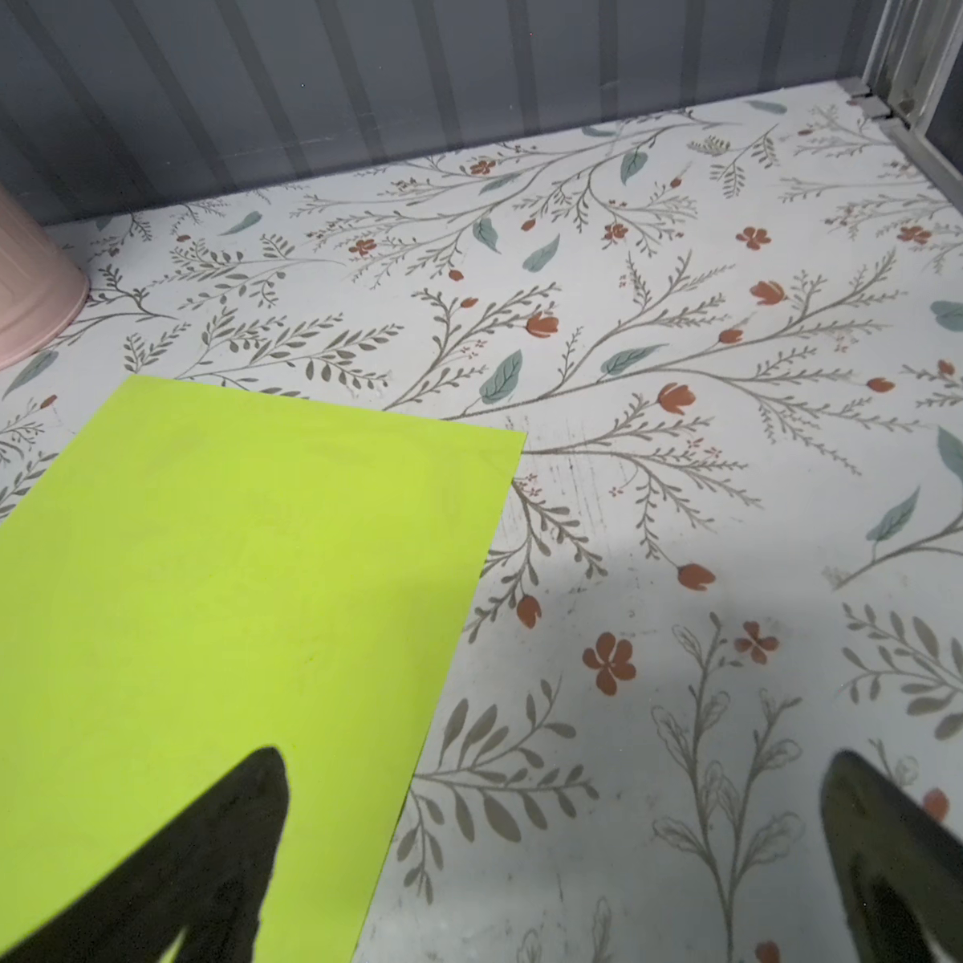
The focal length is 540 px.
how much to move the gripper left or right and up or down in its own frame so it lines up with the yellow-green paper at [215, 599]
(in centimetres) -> left 12.6 and down 3.9
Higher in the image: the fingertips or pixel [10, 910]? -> the fingertips
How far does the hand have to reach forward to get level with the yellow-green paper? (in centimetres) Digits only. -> 9.3
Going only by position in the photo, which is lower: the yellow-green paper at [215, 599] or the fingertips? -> the fingertips
